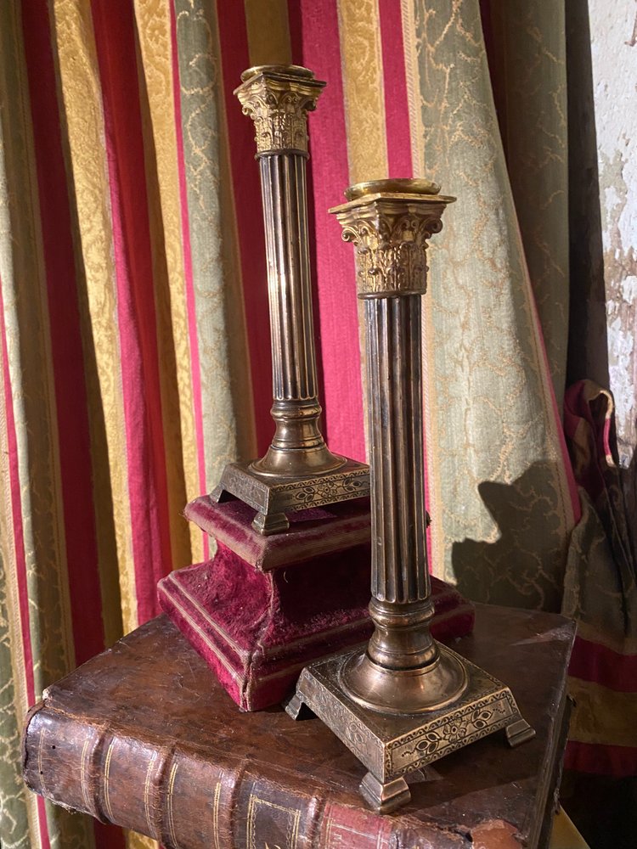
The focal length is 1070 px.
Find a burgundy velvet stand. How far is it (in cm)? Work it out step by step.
Location: (283, 595)
Edges: (160, 605), (448, 585)
Apparent size = √((448 - 160)² + (605 - 585)²) = 289 px
True size ≈ 16.5 cm
Distance = focal length × true size / apparent size = 1070 × 16.5 / 289 = 61.1 cm
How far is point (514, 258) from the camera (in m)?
0.723
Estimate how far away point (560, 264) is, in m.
0.773
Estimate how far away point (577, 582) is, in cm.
73.9
